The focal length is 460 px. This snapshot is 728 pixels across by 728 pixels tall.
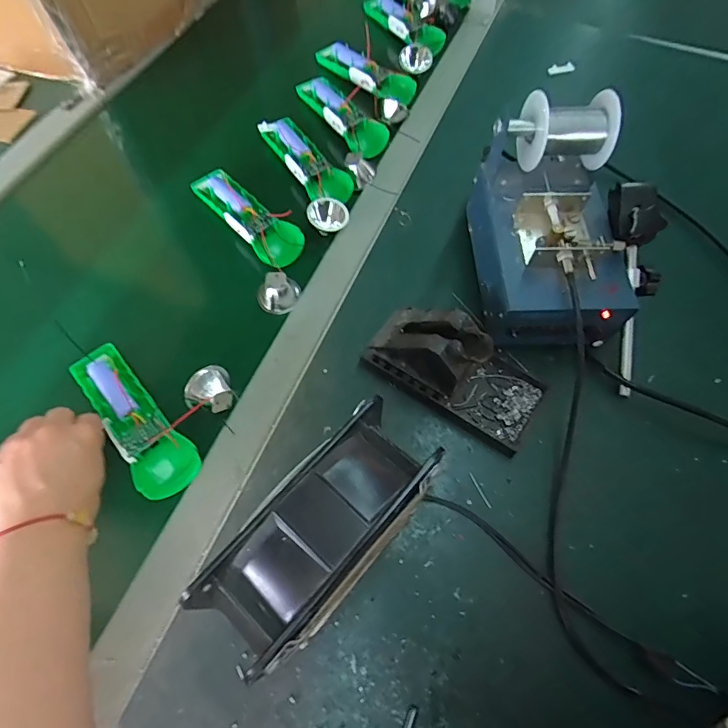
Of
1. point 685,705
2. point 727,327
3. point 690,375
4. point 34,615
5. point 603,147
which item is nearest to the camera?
point 34,615

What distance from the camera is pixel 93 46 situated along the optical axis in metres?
0.55

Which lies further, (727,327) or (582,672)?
(727,327)

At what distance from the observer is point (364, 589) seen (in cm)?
34.5

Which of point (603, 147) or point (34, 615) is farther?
point (603, 147)

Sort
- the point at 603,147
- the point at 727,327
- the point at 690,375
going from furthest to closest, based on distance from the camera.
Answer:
the point at 690,375 → the point at 727,327 → the point at 603,147

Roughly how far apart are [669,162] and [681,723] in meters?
0.49

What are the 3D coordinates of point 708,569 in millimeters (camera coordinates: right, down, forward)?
(258, 154, 345)

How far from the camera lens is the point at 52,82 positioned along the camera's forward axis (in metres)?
0.59

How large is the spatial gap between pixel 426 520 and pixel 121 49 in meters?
0.66

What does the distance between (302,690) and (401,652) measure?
7.2 cm

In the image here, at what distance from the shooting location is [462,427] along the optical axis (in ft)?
1.30

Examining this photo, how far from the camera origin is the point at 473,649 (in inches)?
12.87

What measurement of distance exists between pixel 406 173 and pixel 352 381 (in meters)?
0.25

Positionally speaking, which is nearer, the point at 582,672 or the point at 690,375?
the point at 582,672

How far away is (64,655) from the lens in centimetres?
24.3

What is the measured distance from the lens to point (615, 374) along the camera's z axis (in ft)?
1.33

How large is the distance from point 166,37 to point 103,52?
0.325ft

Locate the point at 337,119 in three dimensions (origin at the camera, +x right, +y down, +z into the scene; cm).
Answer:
(-3.0, -28.1, 52.7)

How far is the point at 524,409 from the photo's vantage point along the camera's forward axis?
40.0cm

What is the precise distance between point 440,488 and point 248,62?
71.3cm

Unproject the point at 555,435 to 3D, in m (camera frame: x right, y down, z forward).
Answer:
(0.163, 0.060, 0.390)

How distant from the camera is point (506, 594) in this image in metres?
0.34
